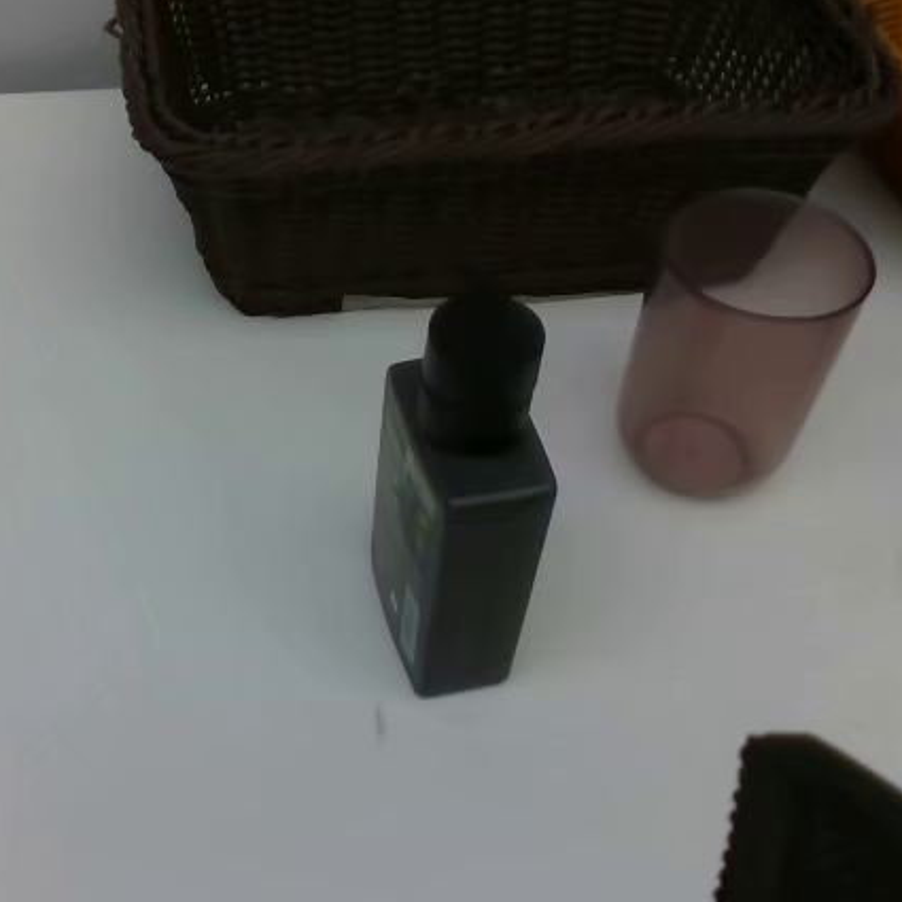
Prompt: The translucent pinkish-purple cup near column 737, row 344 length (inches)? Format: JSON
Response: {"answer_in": 4.4}

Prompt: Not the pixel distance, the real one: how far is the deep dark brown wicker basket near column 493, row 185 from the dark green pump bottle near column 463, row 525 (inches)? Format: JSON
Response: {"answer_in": 7.2}

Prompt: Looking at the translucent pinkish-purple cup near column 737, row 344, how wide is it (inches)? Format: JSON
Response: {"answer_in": 2.5}

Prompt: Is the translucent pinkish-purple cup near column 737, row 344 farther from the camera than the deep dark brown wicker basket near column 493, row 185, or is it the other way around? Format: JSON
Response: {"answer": "deep dark brown wicker basket"}

